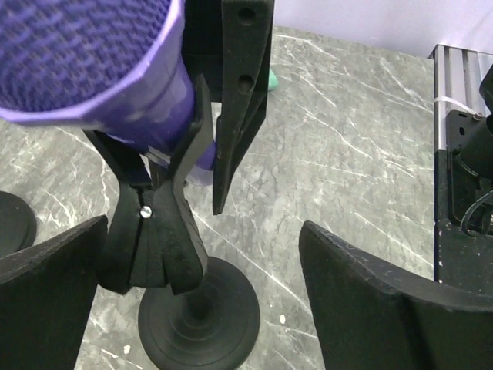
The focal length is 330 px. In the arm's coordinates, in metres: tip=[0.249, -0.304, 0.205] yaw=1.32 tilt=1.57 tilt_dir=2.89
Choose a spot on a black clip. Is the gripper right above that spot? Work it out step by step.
Black clip: at (155, 256)
Spot straight below the gripper: (208, 335)
Gap right in the image ≈ -0.018 m
Gap up in the image ≈ -0.020 m (as if seen from straight overhead; perspective puts the point's pixel above the landing spot)
Image right, in the arm's axes = (cos(yaw), sin(yaw)) = (cos(1.32), sin(1.32)) = (0.248, 0.969)
Image up, in the arm's axes = (-sin(yaw), cos(yaw)) = (-0.969, 0.248)
Move = gap right · image right + gap up · image up = -0.018 · (0.248, 0.969) + (-0.020) · (-0.969, 0.248) = (0.015, -0.022) m
Target = tip + move = (0.249, -0.304) + (0.015, -0.022) = (0.264, -0.326) m
Length of the move = √(0.015² + (-0.022)²) = 0.027 m
Lined up (within 0.02 m)? 0.027 ≥ 0.02, so no
